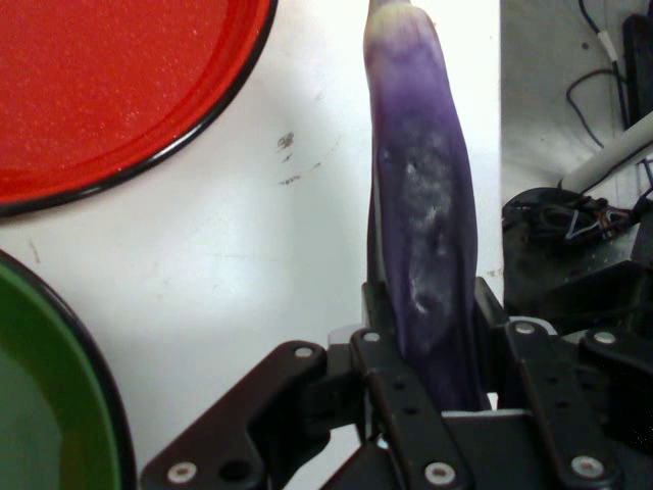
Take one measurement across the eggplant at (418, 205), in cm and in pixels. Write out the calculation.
Physical span ≈ 2.7 cm
Endpoints: (376, 209), (473, 200)
Apparent span = √((473 - 376)² + (209 - 200)²) = 97 px
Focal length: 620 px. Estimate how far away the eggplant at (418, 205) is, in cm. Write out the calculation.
Distance from the camera = focal length · physical span / apparent span = 620 · 2.7 / 97 = 17.3 cm
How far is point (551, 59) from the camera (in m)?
1.132
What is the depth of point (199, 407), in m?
0.255
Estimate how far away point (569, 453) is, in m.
0.097
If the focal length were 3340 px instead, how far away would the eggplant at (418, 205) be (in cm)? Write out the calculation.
Distance from the camera = focal length · physical span / apparent span = 3340 · 2.7 / 97 = 93.0 cm
